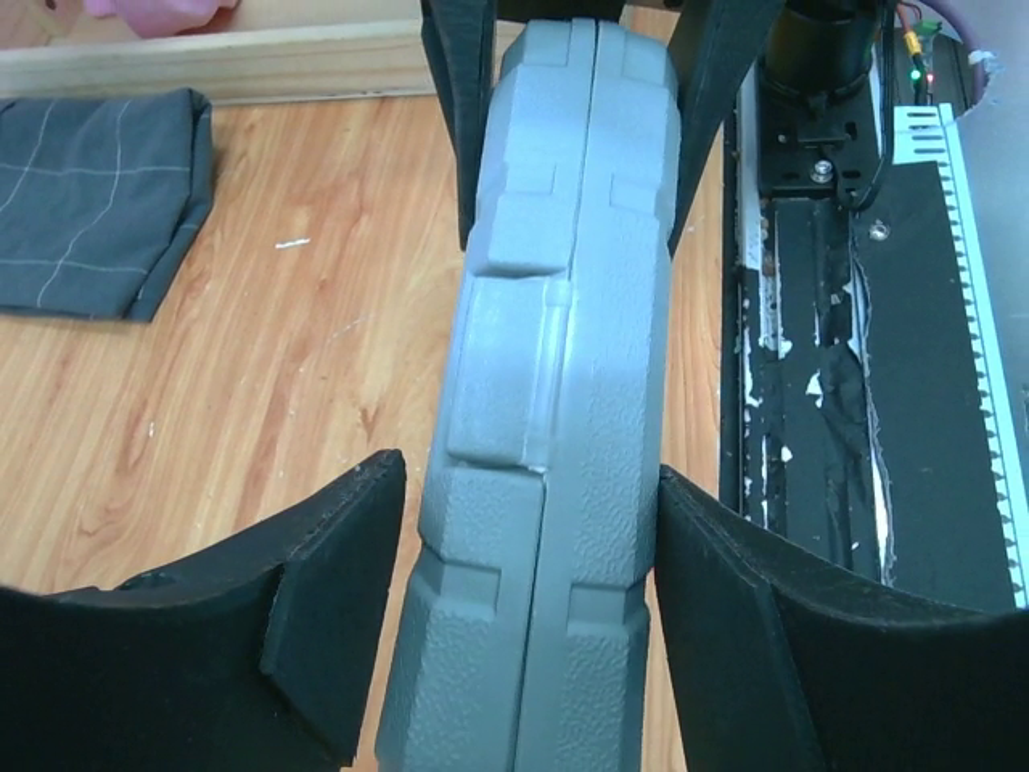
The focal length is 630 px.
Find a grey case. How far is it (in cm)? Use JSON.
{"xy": [520, 671], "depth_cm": 11.0}
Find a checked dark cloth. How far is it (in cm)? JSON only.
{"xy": [105, 177], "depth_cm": 47.8}
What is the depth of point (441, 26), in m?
0.146
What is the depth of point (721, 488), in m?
0.327
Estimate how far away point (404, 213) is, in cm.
43.9
